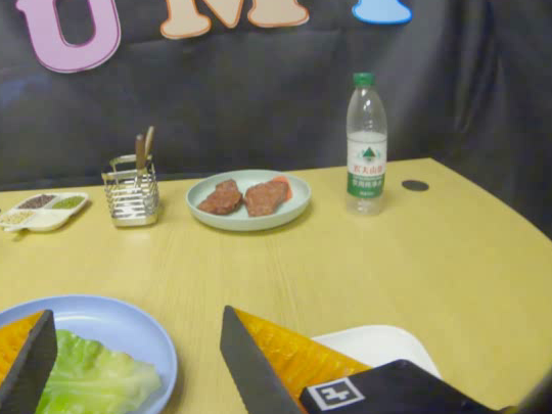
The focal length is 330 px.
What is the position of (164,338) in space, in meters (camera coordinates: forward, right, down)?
(0.261, -0.087, 0.134)

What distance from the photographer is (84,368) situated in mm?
207

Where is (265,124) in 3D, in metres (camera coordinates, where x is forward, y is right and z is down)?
(0.820, -0.019, -0.233)

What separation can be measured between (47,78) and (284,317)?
2.861 ft

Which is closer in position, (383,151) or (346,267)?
(346,267)

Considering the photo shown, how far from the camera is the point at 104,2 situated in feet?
2.055

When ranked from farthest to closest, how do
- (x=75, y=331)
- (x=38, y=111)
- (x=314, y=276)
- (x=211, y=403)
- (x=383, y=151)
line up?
(x=38, y=111)
(x=383, y=151)
(x=314, y=276)
(x=75, y=331)
(x=211, y=403)

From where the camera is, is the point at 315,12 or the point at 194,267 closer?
the point at 194,267

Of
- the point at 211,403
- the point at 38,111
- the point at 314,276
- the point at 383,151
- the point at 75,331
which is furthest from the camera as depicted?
the point at 38,111

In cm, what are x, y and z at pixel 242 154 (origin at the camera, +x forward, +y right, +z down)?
(84.7, -8.2, -15.1)

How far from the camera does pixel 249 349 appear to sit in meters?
0.119

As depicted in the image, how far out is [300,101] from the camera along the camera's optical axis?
2.642ft

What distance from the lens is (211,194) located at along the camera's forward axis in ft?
1.997

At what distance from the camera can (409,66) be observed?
0.770 metres

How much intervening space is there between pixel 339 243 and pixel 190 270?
0.212 meters

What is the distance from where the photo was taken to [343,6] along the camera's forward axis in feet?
2.341

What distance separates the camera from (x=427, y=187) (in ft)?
2.152

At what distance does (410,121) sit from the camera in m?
0.823

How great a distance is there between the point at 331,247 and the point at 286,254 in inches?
2.59

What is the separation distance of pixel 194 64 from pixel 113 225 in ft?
1.635

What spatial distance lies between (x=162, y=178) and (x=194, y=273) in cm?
51.2

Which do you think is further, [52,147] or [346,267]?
[52,147]

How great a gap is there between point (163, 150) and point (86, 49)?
1.241ft
